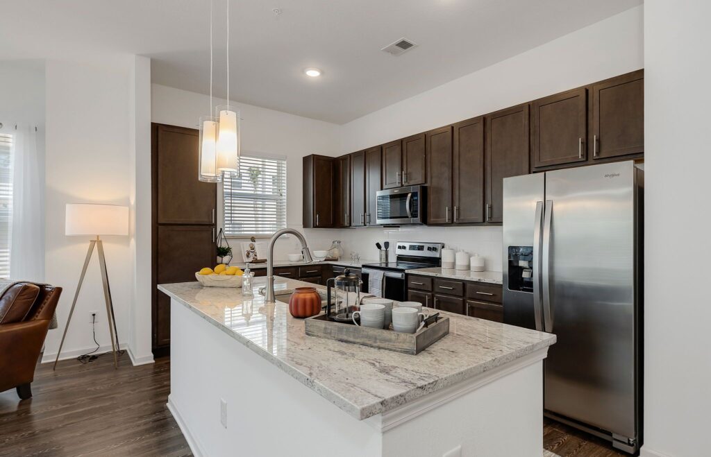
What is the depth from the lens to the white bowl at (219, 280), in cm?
259.6
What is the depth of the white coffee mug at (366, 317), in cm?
132.1
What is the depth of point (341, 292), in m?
1.52
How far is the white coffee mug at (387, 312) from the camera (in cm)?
138.2
